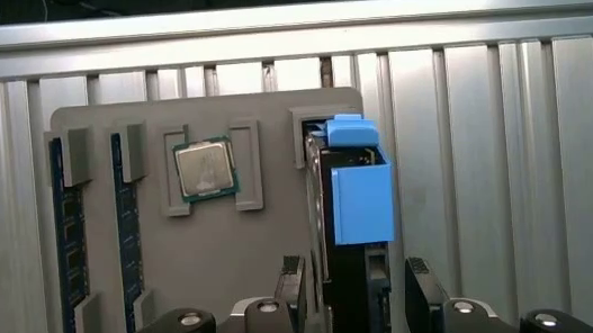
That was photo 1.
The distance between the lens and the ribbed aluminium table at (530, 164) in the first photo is 317 millimetres.
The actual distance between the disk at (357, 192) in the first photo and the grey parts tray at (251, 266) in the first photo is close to 180 millimetres.
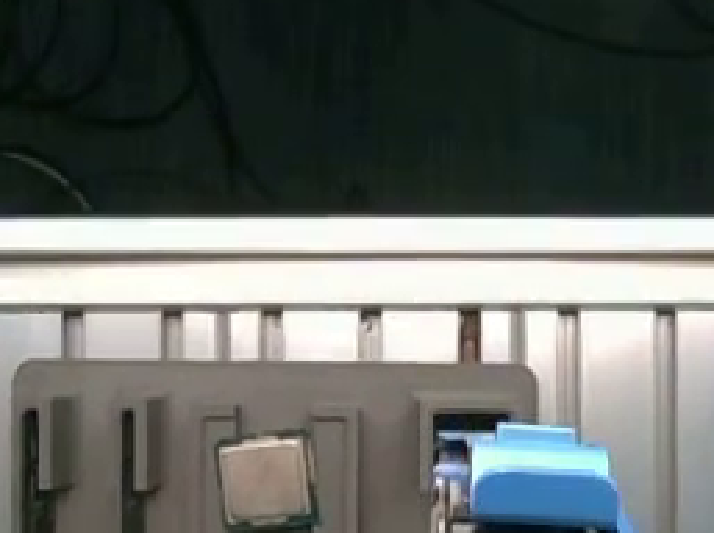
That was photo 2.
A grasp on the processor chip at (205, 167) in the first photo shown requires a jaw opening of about 37 millimetres.
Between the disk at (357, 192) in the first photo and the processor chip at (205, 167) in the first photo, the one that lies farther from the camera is the processor chip.
